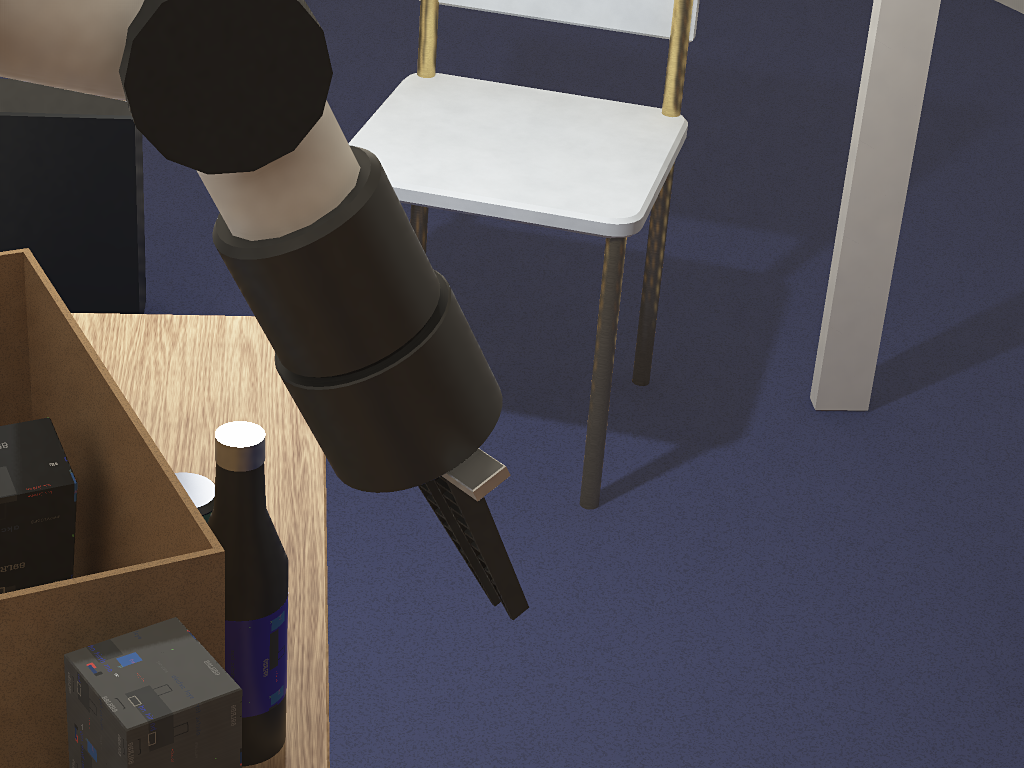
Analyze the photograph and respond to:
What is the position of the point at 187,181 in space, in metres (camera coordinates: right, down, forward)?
(-0.605, -0.377, 3.830)

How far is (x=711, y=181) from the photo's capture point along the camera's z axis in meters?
3.992

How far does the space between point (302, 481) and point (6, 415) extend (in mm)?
243

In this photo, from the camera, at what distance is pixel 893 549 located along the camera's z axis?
9.559ft

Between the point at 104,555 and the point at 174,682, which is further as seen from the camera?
the point at 104,555

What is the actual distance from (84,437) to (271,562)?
0.626 feet

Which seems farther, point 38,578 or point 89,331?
point 89,331

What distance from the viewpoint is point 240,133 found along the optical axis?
71.2cm

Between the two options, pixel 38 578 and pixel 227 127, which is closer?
pixel 227 127

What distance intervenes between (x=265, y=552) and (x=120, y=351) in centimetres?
56.9

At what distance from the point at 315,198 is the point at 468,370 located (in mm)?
101

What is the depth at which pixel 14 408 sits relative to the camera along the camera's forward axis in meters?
1.490

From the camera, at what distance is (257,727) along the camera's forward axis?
130.5cm

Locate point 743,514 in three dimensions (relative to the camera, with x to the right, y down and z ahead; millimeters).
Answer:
(334, 188, 2967)

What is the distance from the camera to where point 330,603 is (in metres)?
2.712

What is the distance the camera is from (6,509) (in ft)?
4.218

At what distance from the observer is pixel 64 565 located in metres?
1.345

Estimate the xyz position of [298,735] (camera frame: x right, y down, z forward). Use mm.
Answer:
(-140, 230, 1347)

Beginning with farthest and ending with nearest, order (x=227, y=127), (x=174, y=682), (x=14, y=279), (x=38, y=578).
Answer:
1. (x=14, y=279)
2. (x=38, y=578)
3. (x=174, y=682)
4. (x=227, y=127)

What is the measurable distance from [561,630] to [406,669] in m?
0.223

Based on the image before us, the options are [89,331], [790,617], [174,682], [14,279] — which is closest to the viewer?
[174,682]

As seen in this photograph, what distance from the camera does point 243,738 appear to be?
130.6 centimetres

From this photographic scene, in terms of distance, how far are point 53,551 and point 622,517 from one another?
167.3 centimetres
